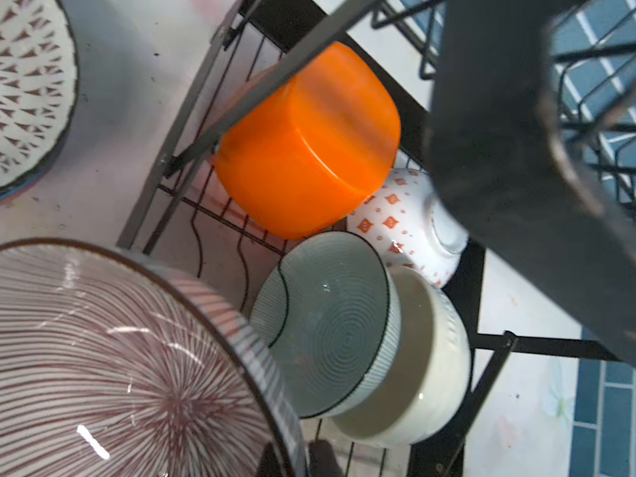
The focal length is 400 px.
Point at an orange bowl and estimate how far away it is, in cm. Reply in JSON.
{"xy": [305, 157], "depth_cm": 22.5}
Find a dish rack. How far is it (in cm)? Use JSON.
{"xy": [549, 179], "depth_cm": 5.2}
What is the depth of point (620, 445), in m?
0.55
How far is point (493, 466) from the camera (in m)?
0.44
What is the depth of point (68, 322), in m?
0.12
